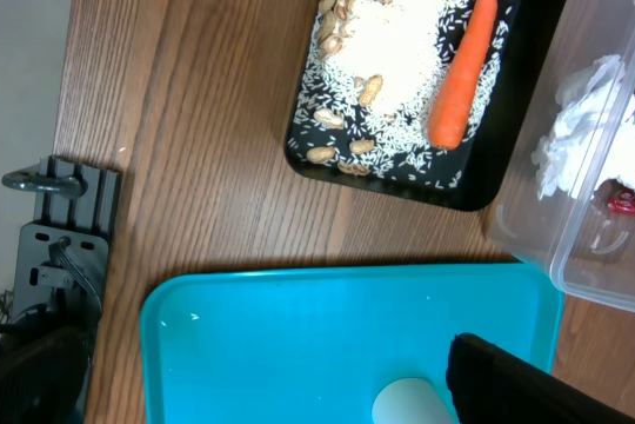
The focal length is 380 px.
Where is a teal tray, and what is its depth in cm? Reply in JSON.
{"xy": [279, 346], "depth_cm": 37.5}
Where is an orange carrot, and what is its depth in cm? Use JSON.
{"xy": [450, 112], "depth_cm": 31.1}
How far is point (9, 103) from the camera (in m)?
1.037
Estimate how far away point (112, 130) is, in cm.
31.5
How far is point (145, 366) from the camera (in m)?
0.357
